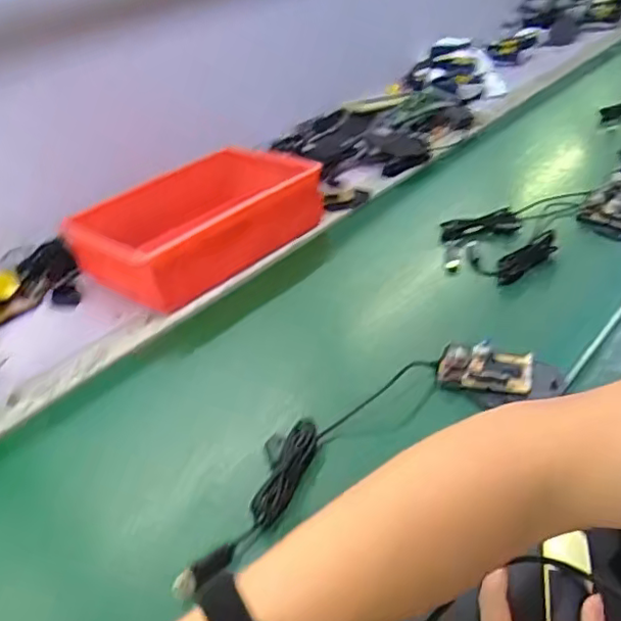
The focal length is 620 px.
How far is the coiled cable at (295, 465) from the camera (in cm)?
50.7
